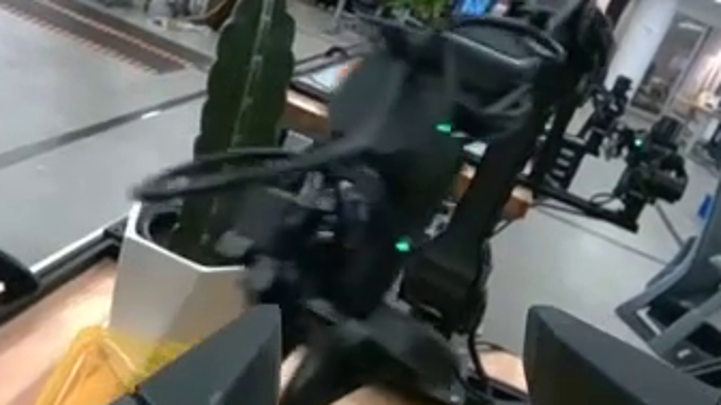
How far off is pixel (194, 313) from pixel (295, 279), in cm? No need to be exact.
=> My estimate is 20 centimetres.
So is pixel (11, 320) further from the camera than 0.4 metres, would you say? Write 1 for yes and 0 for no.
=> 1
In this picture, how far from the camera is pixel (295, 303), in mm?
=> Looks like 408 millimetres.
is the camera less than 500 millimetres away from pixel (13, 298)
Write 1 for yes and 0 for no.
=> 0
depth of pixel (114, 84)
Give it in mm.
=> The depth is 4096 millimetres.
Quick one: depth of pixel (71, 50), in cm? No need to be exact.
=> 441 centimetres from the camera.
